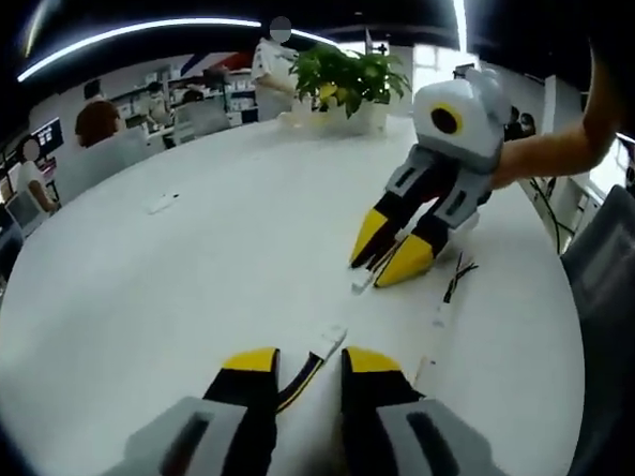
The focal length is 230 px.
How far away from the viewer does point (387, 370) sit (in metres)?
0.08

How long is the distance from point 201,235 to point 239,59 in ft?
21.35

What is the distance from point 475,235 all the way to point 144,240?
0.42 m

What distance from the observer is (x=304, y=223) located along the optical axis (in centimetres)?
24.7

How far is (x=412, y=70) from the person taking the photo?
4012 mm

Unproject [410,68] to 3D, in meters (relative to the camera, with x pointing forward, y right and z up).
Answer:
(4.011, 2.284, 4.158)

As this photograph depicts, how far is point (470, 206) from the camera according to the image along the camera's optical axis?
149 millimetres

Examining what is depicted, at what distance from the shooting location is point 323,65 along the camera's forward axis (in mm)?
522

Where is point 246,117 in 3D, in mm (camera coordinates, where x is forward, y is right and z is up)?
(4539, -1624, 2808)

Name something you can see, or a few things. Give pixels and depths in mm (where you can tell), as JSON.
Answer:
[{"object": "round white table", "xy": [187, 288], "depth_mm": 168}, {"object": "black-and-yellow cable", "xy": [298, 383]}, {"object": "white connector", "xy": [364, 282], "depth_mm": 173}, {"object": "potted plant", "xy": [350, 79], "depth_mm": 536}]

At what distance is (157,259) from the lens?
0.20 meters

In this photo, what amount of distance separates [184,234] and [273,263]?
0.13 m

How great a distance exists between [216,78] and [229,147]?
4.07 m

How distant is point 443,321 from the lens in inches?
5.56

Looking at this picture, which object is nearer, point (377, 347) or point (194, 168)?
point (377, 347)

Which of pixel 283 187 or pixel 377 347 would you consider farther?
pixel 283 187

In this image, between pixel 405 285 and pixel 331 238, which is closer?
pixel 405 285

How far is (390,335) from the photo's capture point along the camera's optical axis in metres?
0.14
